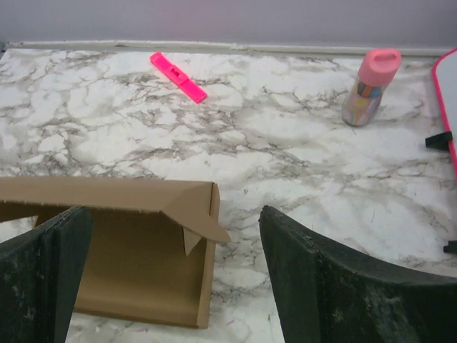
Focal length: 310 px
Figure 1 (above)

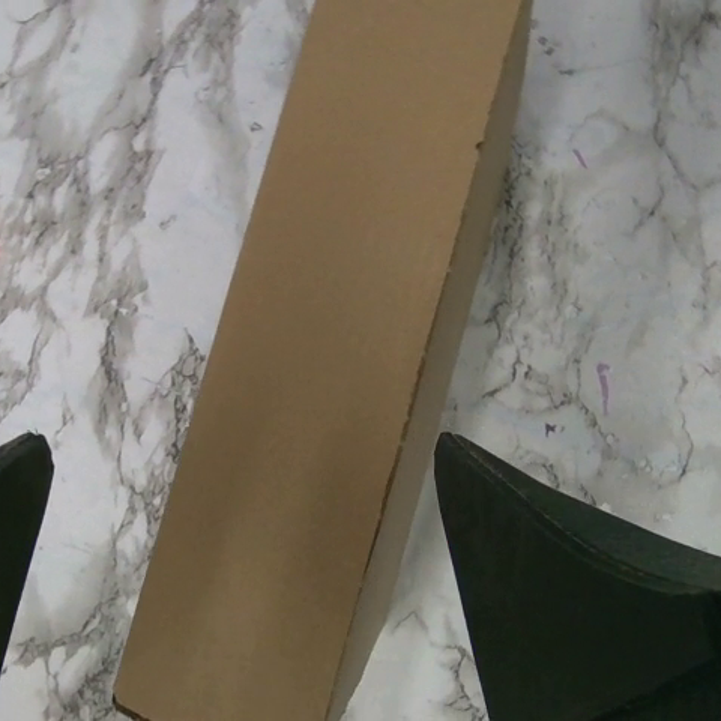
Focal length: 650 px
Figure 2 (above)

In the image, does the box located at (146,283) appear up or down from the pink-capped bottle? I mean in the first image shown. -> Down
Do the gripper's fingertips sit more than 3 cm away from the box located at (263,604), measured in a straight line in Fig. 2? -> Yes
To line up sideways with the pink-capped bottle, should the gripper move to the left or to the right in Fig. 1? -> Right
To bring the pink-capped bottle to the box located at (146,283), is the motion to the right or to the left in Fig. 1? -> Left
